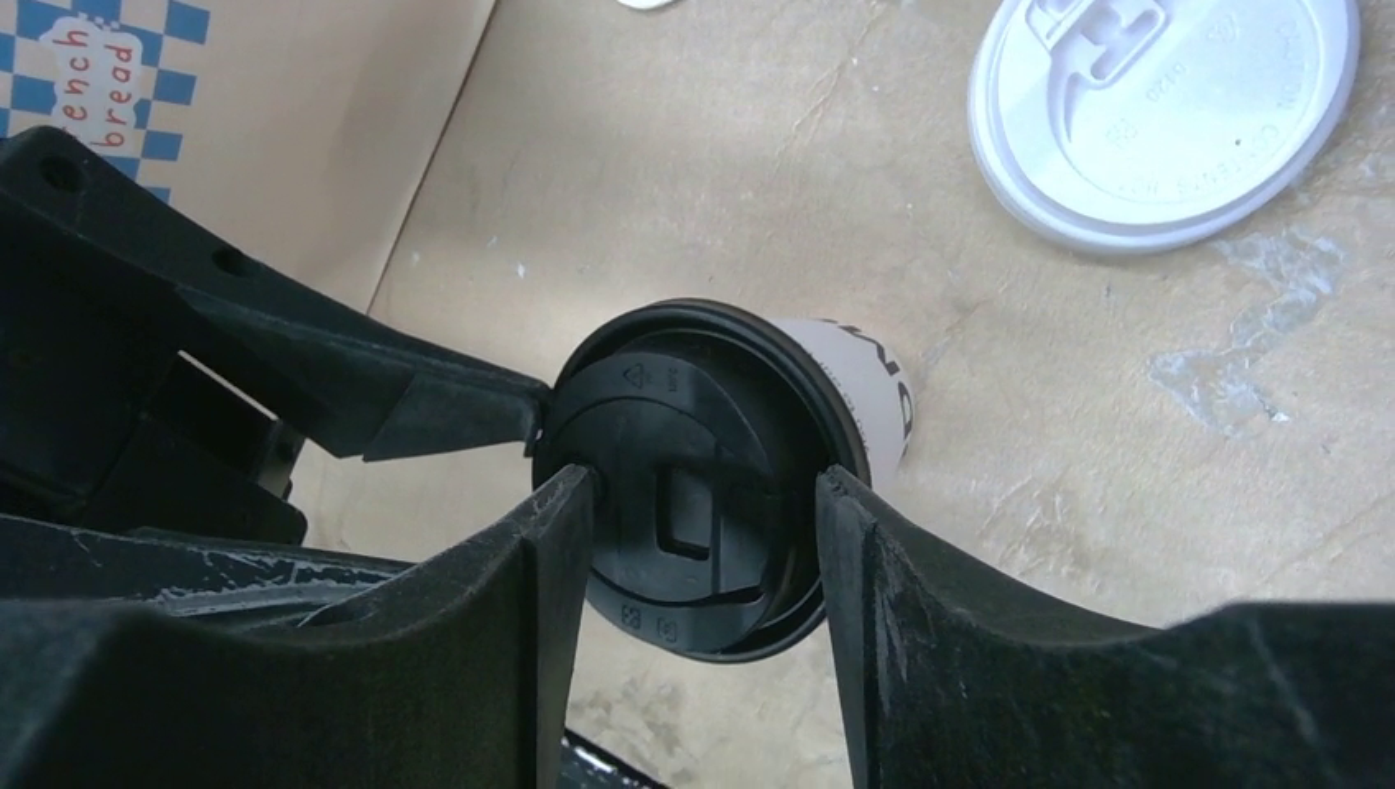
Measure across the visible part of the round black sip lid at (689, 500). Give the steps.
Actual size ~ 8.1 cm
Edge pixels: (644, 638), (750, 315)
Size in pixels = sqrt((750 - 644)**2 + (638 - 315)**2) = 340 px
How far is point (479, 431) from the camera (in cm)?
18.4
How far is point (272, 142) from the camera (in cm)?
28.4
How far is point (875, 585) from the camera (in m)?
0.095
